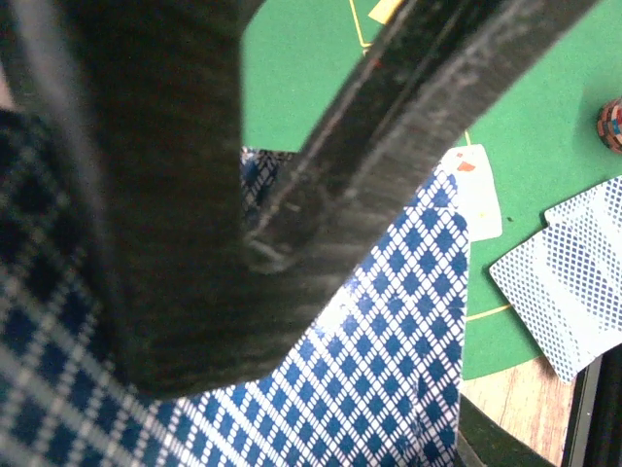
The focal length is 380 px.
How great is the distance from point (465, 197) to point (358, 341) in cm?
21.3

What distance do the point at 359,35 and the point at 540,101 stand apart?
0.13 m

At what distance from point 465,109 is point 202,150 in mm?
26

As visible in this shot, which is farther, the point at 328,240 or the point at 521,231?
the point at 521,231

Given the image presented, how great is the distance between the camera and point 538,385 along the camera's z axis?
0.24 meters

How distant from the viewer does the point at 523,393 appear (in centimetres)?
23.6

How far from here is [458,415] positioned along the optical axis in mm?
60

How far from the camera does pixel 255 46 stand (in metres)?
0.24

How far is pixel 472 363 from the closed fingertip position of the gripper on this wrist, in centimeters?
17.4

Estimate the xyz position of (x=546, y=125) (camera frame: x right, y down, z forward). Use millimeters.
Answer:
(157, -76, 256)

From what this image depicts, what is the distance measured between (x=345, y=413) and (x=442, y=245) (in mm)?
29

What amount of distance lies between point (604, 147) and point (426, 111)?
295 mm

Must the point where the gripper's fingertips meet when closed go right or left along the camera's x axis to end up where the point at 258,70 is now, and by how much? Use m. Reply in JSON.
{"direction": "left", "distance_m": 0.037}

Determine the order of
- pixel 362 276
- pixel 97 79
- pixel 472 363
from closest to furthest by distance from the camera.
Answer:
pixel 97 79, pixel 362 276, pixel 472 363

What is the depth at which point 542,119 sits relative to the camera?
10.09 inches

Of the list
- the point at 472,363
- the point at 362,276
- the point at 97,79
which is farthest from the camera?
the point at 472,363

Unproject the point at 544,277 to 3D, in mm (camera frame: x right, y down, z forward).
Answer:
(145, 26, 238)

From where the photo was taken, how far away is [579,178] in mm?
254

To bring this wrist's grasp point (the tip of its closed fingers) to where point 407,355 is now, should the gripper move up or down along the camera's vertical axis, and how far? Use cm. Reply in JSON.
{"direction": "up", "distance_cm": 1.7}

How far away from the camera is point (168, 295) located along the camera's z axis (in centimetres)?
3.1

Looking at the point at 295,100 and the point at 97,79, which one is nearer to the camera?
the point at 97,79

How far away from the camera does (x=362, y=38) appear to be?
25.1 centimetres

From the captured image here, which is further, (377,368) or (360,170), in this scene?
(377,368)

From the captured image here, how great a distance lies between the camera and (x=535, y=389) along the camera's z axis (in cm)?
23.7

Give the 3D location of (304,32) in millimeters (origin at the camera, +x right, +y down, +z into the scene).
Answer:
(-7, -133, 247)

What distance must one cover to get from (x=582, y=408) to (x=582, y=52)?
0.24m

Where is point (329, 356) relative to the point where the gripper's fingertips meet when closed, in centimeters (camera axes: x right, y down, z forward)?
(0.2, -1.7, -3.9)
